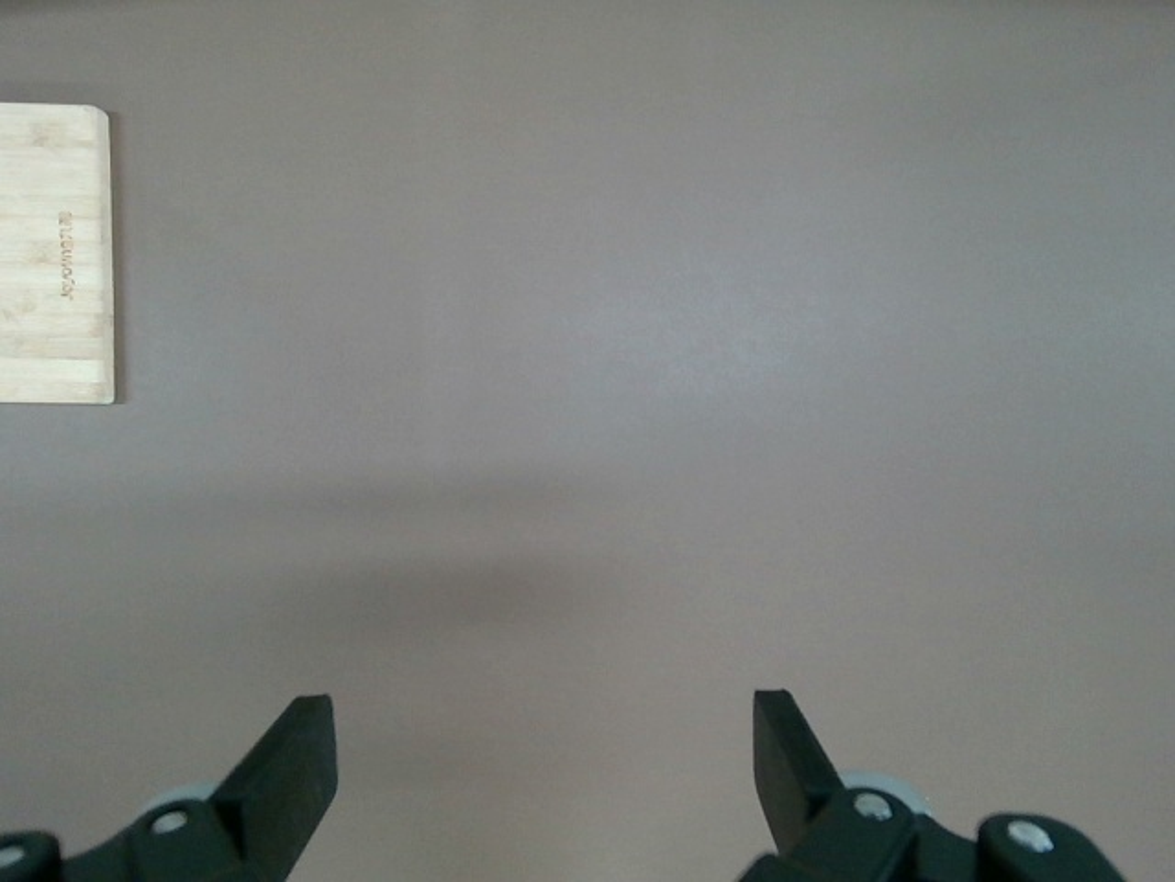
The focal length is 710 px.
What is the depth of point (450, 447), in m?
0.596
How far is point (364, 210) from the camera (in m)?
0.584
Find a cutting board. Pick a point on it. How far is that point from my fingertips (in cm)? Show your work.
Where the fingertips would meet: pixel (545, 702), depth ≈ 16.4 cm
Cutting board: pixel (55, 146), depth ≈ 56.7 cm
Ahead = object depth - fingertip depth = 56.7 - 16.4 = 40.3 cm
Right of the fingertips ≈ -42.1 cm
Down from the fingertips ≈ -29.9 cm
Distance = √(ahead² + right² + down²) = √(40.3² + (-42.1)² + (-29.9)²) = 65.5 cm
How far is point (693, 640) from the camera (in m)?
0.607
